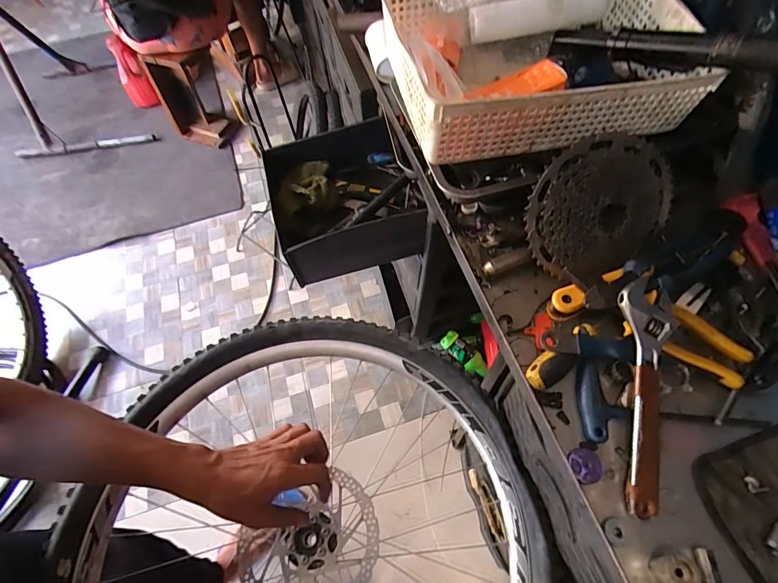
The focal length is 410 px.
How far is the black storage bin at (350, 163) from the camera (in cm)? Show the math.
Opposite edges: (281, 248), (424, 206)
True span ≈ 32.1 cm
Span in the image = √((424 - 281)² + (248 - 206)²) = 149 px
Distance from the camera = focal length × true span / span in the image = 410 × 32.1 / 149 = 88.3 cm
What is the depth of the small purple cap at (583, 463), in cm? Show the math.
Opposite edges: (578, 447), (594, 483)
True span ≈ 4.1 cm
Span in the image = √((594 - 578)² + (483 - 447)²) = 39 px
Distance from the camera = focal length × true span / span in the image = 410 × 4.1 / 39 = 43.1 cm
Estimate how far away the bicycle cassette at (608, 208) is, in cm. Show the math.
Opposite edges: (525, 208), (671, 208)
True span ≈ 17.1 cm
Span in the image = 671 - 525 = 146 px
Distance from the camera = focal length × true span / span in the image = 410 × 17.1 / 146 = 48.0 cm
